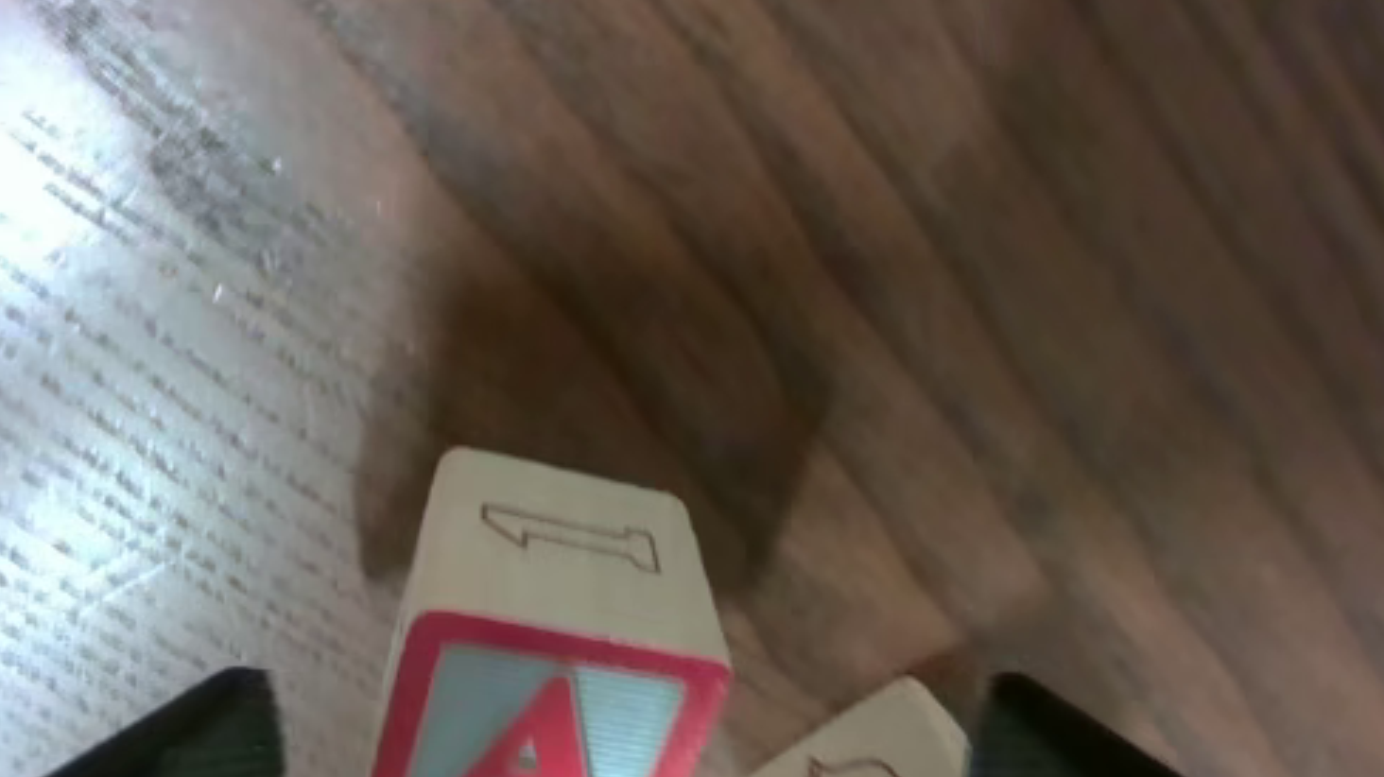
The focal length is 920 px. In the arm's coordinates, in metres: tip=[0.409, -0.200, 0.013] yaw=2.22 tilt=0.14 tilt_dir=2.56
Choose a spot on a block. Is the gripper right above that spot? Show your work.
Block: at (557, 687)
Going straight down, the gripper lands at: (608, 720)
Error right in the picture ≈ -0.005 m
Error up in the picture ≈ 0.011 m
Picture right, in the arm's axes = (cos(yaw), sin(yaw)) = (cos(2.22), sin(2.22)) = (-0.605, 0.797)
Picture up, in the arm's axes = (-sin(yaw), cos(yaw)) = (-0.797, -0.605)
Move = error right × picture right + error up × picture up = -0.005 × (-0.605, 0.797) + 0.011 × (-0.797, -0.605) = (-0.006, -0.011) m
Target = tip + move = (0.409, -0.200) + (-0.006, -0.011) = (0.403, -0.211) m
Length of the move = √((-0.006)² + (-0.011)²) = 0.013 m
Lined up (within 0.02 m)? 0.013 < 0.02, so yes
